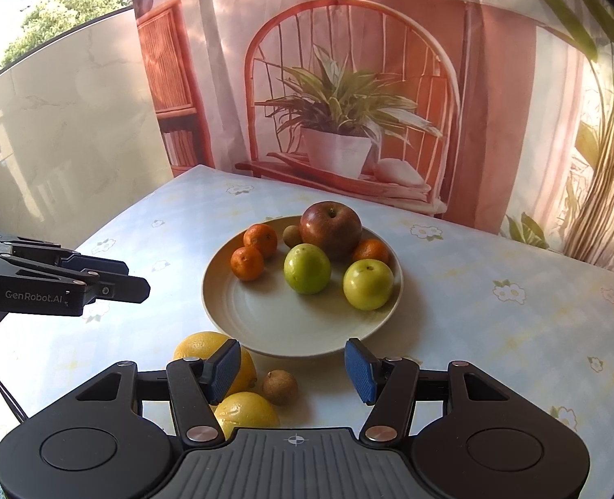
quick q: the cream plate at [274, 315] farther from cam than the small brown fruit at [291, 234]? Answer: No
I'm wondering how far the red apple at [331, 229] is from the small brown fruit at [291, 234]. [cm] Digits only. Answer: 6.2
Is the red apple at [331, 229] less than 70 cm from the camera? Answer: Yes
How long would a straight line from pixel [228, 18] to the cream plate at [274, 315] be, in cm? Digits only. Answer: 55.4
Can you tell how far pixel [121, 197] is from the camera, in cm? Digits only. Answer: 95.0
